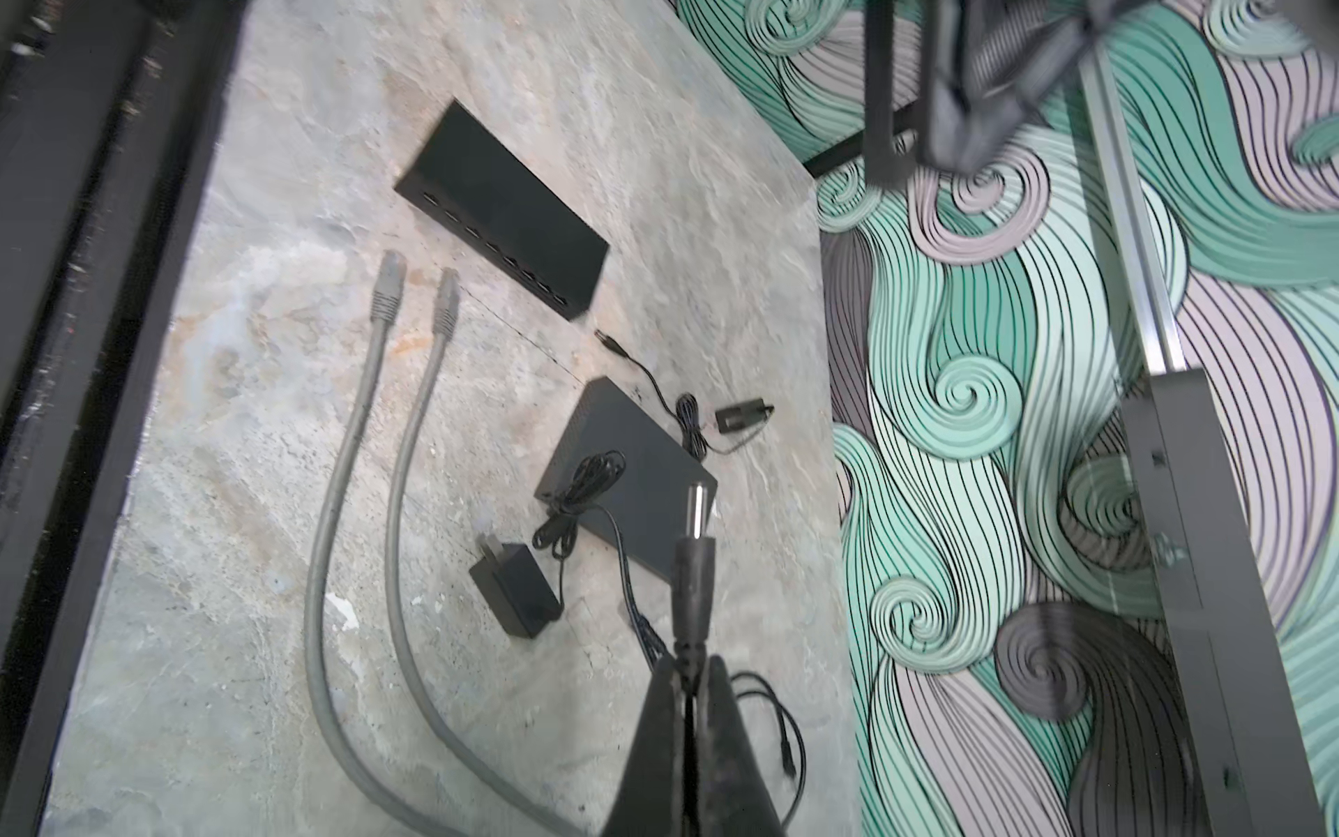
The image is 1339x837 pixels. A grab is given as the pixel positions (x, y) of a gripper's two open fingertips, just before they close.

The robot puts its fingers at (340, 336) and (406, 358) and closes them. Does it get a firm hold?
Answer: Yes

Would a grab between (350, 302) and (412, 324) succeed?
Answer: Yes

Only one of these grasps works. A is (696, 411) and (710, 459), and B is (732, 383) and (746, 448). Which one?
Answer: B

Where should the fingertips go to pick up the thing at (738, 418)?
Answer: [[733, 395], [743, 436]]

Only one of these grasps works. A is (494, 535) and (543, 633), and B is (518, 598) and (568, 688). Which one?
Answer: A

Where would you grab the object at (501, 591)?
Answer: [[478, 618], [542, 564]]

